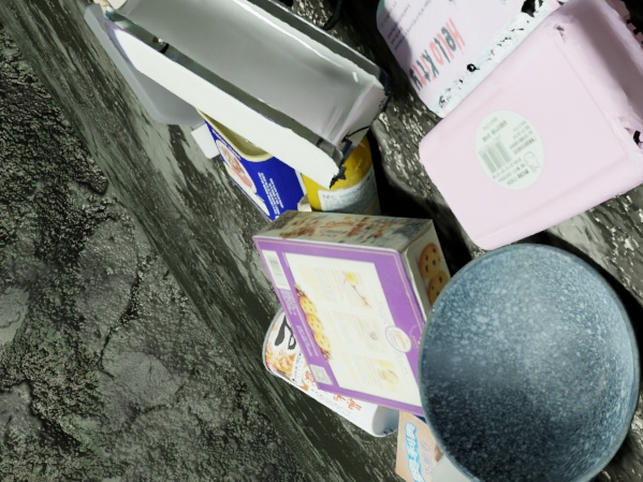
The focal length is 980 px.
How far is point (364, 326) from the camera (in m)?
0.68
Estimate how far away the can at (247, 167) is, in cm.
86.8
